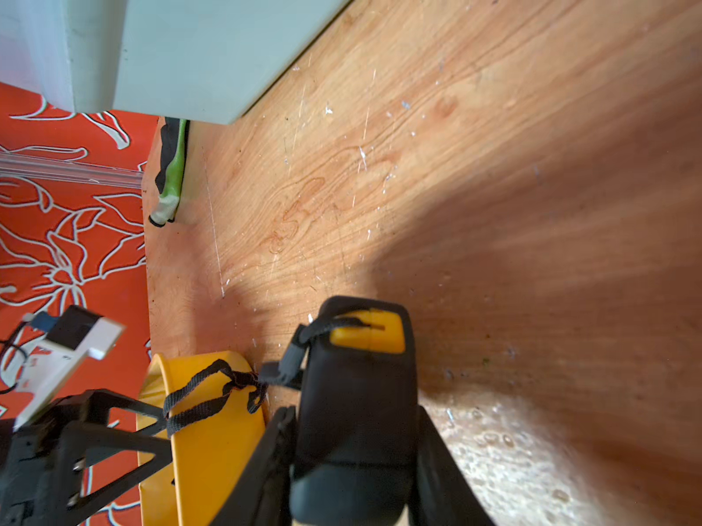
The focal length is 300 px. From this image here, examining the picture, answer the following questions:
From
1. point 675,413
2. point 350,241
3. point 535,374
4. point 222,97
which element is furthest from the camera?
point 222,97

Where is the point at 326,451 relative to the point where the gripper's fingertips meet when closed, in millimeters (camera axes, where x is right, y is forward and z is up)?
(-9, -21, 5)

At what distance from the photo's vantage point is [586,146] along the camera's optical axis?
0.079 meters

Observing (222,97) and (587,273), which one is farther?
(222,97)

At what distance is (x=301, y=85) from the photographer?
0.615 ft

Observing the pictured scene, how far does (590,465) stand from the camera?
8.2 cm

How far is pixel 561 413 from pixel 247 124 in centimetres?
27.3

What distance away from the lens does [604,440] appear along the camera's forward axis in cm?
7.9

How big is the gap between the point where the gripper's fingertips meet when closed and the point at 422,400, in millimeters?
39

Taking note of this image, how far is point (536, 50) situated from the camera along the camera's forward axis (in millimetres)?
88

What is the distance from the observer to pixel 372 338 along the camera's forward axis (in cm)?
8.6

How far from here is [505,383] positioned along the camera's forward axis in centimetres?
9.8

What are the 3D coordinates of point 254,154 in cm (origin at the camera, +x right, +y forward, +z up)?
(-8.0, 24.6, 8.5)

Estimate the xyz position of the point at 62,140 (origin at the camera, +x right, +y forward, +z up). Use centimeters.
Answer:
(-63.0, 65.3, 25.0)

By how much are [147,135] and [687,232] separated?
34.04 inches

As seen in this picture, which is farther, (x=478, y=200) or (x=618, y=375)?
(x=478, y=200)

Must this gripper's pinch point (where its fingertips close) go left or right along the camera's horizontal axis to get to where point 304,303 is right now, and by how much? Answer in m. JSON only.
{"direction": "left", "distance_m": 0.033}

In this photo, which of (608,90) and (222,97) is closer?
(608,90)

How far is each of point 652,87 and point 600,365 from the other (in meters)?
0.067

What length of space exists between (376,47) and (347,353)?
13.2 cm

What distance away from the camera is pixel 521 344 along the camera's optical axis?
94 mm

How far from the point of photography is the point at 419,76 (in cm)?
12.0

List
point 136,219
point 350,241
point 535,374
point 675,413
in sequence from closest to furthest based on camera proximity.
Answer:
point 675,413 → point 535,374 → point 350,241 → point 136,219

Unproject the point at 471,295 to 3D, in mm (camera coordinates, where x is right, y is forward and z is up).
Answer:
(44, 106, -11)

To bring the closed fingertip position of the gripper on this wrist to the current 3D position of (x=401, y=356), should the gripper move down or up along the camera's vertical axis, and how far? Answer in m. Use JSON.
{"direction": "up", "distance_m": 0.024}

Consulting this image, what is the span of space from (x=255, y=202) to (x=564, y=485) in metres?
0.241

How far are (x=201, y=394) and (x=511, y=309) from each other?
21.3 cm
